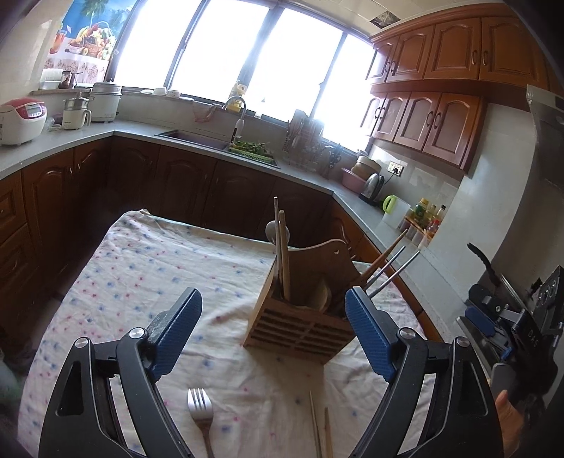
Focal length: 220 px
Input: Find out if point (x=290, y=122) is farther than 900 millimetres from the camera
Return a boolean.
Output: True
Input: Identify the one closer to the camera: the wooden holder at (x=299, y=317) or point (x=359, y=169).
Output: The wooden holder at (x=299, y=317) is nearer the lens.
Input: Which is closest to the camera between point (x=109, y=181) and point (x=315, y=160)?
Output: Point (x=109, y=181), by the look of it.
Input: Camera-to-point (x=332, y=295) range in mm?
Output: 305 millimetres or so.
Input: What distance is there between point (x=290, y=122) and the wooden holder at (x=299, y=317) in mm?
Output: I get 1543 millimetres.
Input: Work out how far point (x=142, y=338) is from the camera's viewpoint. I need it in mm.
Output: About 65 millimetres.
